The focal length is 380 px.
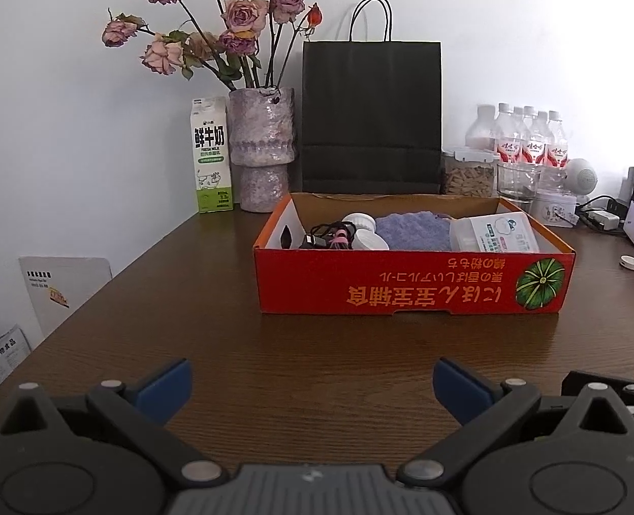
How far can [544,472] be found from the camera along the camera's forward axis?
0.05 m

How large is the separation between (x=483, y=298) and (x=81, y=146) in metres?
0.99

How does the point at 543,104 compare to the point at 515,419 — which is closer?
the point at 515,419

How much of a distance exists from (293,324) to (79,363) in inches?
8.42

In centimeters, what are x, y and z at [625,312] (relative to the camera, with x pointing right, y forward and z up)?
(37.1, 33.9, -6.3)

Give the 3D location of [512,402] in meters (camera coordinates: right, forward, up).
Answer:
(0.049, 0.081, -0.036)

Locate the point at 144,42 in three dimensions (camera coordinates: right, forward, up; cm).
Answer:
(-40.7, 72.5, 51.2)

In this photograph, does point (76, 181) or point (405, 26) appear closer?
point (405, 26)

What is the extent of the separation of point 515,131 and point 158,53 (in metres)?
0.70

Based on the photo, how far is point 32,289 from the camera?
1.03m

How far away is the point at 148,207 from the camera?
880mm

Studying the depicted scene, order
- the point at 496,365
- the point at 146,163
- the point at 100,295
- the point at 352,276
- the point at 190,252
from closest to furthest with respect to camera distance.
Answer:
the point at 496,365 < the point at 352,276 < the point at 100,295 < the point at 190,252 < the point at 146,163

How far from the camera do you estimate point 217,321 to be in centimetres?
37.0

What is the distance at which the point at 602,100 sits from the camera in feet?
2.13

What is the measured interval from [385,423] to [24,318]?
143.5cm

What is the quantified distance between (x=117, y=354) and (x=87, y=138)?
2.537 ft

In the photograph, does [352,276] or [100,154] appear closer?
[352,276]

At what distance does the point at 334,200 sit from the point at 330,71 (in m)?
0.26

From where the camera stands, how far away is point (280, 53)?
70.4 centimetres

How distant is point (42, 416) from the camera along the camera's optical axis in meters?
0.07

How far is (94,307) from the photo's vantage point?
0.40 m

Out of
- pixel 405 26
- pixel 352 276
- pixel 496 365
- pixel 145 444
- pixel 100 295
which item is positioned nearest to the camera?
pixel 145 444

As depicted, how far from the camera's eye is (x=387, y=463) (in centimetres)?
20.6
